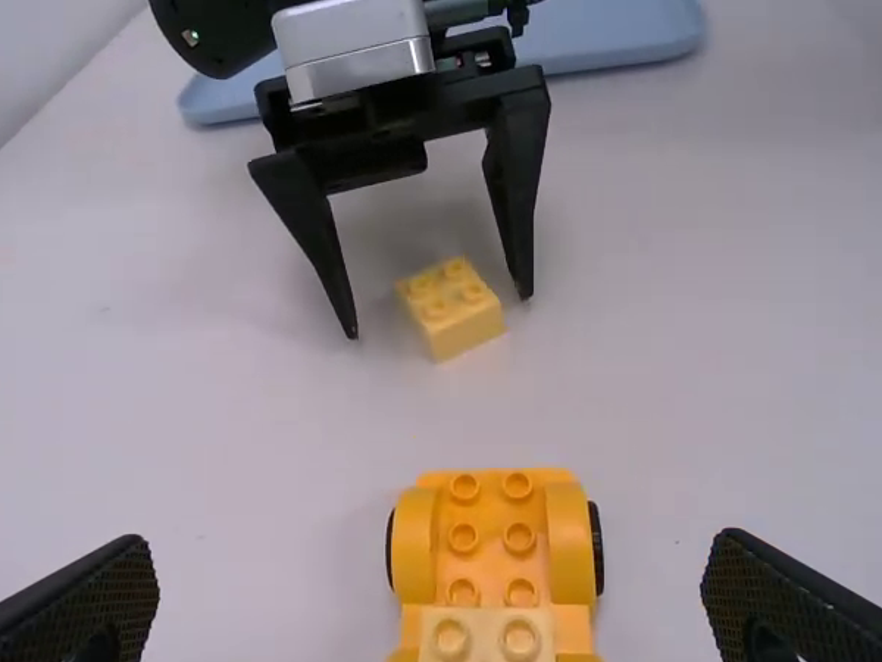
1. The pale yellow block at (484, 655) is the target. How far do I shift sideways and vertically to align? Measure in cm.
Slide 1.2 cm right and 4.7 cm down.
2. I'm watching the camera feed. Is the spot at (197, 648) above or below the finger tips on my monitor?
The spot at (197, 648) appears below the finger tips in the photo.
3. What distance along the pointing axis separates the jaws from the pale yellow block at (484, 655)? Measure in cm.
About 1.7 cm, forward only.
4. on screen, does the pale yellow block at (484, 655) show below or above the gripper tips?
The pale yellow block at (484, 655) appears below the gripper tips in the 2D image.
